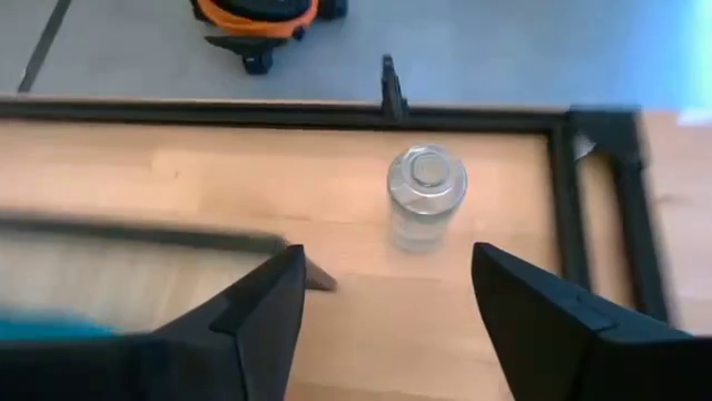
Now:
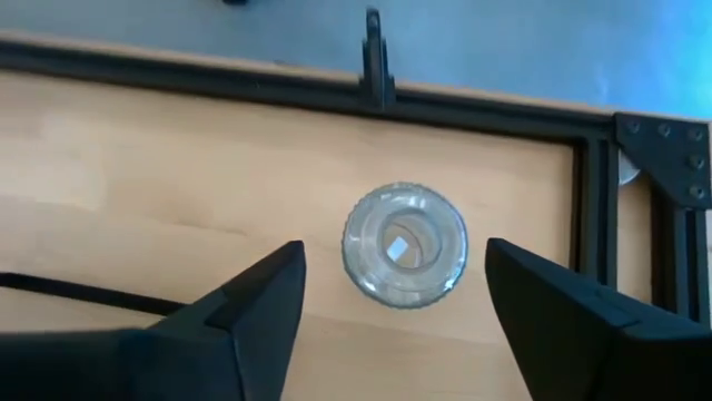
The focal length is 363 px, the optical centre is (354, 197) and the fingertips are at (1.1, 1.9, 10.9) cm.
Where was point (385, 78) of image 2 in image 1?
[400, 101]
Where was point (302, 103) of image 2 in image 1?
[339, 124]
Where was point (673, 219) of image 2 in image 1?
[624, 178]
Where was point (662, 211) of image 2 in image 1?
[617, 172]
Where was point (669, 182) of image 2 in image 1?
[616, 151]
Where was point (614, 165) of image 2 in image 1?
[575, 143]
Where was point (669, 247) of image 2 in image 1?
[625, 198]
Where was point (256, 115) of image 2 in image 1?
[306, 136]
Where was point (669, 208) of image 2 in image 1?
[621, 170]
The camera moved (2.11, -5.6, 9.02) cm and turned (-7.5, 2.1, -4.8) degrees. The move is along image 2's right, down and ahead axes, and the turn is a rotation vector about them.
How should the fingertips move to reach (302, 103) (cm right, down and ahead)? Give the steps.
Match in image 1: (339, 124)
Lens distortion: small
Without the rotation = (339, 124) rotated by (7.5, -2.1, 4.8) degrees = (333, 71)
Disparity in y = 71 - 103 = -32 px
Pixels from centre = 71 - 197 = -126 px
Depth = (focal length · move down - pixels from centre · move ahead) / disparity = (363 · (-5.6) - (-126) · 9.02) / (-32) = (-2032.8 - (-1136.52)) / (-32) = -896.28 / (-32) = 28.0 cm
Right of the camera = (x - centre x) · depth / focal length = (302 - 354) · 28.0 / 363 = -4.0 cm
Down from the camera = (y - centre y) · depth / focal length = (103 - 197) · 28.0 / 363 = -7.3 cm
Offset = (right, down, depth) - fingertips = (-4.0, -7.3, 28.0) - (1.1, 1.9, 10.9) = (-5.1, -9.2, 17.1) cm
Would closing now pinch that exact spot? no
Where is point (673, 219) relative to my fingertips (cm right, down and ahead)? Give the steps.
Match in image 1: (624, 178)
Lens distortion: small
Without the rotation = (624, 178) rotated by (7.5, -2.1, 4.8) degrees = (609, 153)
Disparity in y = 153 - 219 = -66 px
Pixels from centre = 153 - 197 = -44 px
Depth = (focal length · move down - pixels from centre · move ahead) / disparity = (363 · (-5.6) - (-44) · 9.02) / (-66) = (-2032.8 - (-396.88)) / (-66) = -1635.92 / (-66) = 24.8 cm
Right of the camera ≈ 22.1 cm
Down from the camera ≈ 1.6 cm
Offset = (right, down, depth) - fingertips = (22.1, 1.6, 24.8) - (1.1, 1.9, 10.9) = (21.0, -0.3, 13.9) cm
Would closing now pinch that exact spot? no
